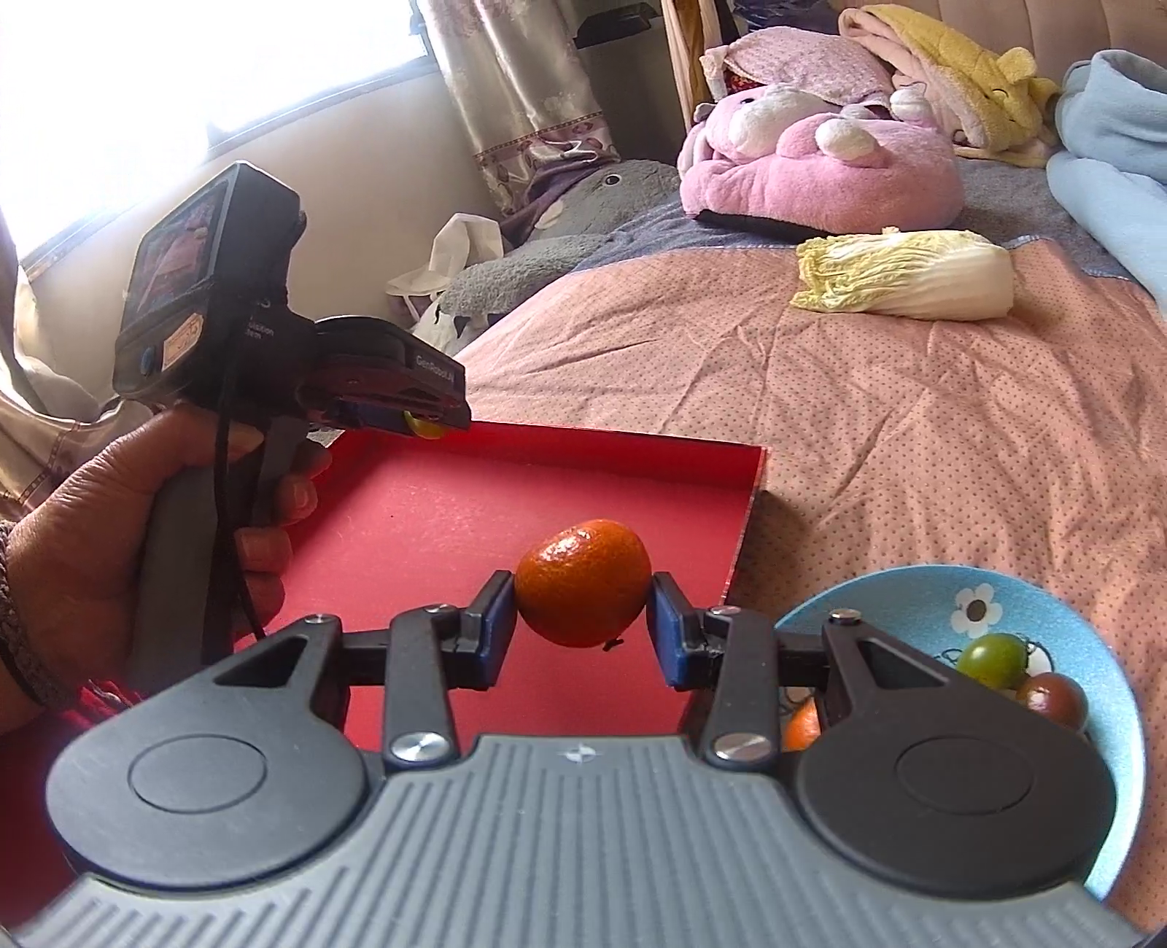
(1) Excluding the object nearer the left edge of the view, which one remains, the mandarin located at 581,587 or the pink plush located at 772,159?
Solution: the pink plush
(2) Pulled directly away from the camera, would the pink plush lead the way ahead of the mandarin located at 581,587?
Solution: yes
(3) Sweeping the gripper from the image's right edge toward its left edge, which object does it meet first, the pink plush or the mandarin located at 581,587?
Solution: the pink plush
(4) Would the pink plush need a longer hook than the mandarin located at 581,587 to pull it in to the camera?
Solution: yes
